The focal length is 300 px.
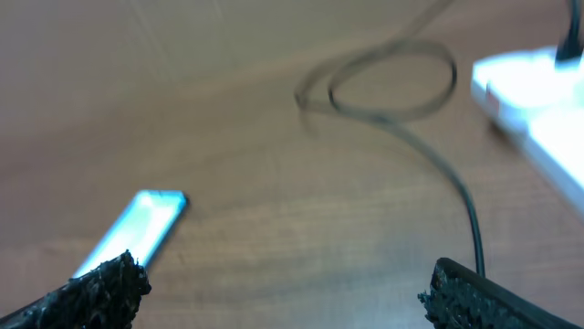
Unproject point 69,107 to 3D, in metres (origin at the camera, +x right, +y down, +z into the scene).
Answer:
(-0.498, -0.127, 0.665)

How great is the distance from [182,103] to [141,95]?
0.154m

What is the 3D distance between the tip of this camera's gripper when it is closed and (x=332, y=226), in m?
0.160

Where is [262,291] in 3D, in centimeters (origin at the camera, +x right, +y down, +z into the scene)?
(-2.1, 9.8, 22.7)

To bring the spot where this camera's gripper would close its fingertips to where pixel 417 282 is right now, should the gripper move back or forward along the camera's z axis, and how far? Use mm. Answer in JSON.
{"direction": "forward", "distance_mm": 101}

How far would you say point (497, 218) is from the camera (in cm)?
20.9

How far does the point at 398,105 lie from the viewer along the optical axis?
0.340 m

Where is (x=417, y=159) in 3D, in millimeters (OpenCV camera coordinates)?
(118, -4, 272)

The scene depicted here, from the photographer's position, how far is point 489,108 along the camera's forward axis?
10.03 inches

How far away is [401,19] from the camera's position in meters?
0.507

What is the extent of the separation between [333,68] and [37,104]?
2.207 feet

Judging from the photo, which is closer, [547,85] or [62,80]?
[547,85]

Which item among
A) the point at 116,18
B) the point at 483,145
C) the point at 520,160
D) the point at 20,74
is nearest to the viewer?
the point at 520,160

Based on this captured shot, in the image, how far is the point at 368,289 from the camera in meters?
0.203

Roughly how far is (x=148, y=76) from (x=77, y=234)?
36.5 cm

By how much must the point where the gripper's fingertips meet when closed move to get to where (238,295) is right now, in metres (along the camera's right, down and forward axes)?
(-0.039, 0.068, 0.135)

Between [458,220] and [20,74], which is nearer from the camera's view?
[458,220]

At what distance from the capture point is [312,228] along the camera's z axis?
0.254m

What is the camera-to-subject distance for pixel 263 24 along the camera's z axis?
1.727 feet

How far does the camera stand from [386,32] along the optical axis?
496mm

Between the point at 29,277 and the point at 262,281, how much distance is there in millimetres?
283

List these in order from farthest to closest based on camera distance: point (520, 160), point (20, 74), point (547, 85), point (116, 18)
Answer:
point (20, 74), point (116, 18), point (520, 160), point (547, 85)

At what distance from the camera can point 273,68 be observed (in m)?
0.530

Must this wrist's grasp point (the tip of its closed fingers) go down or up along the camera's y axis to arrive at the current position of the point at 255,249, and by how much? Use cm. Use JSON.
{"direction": "down", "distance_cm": 4.0}

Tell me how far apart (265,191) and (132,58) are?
460 mm

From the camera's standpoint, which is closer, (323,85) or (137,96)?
(323,85)

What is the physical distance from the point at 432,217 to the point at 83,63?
68.6 cm
